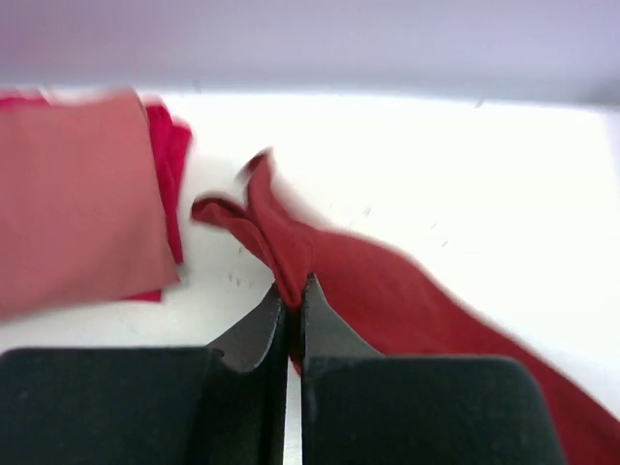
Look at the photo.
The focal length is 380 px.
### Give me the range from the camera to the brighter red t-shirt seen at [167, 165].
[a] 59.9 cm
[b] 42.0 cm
b

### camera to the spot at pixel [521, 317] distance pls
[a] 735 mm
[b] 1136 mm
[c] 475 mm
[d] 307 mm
c

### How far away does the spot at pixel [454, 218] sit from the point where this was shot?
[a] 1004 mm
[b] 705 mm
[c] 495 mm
c

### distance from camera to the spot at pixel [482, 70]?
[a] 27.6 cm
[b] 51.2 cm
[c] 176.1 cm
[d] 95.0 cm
b

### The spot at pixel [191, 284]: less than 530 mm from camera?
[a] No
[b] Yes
b

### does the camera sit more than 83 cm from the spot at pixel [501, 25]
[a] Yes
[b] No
b

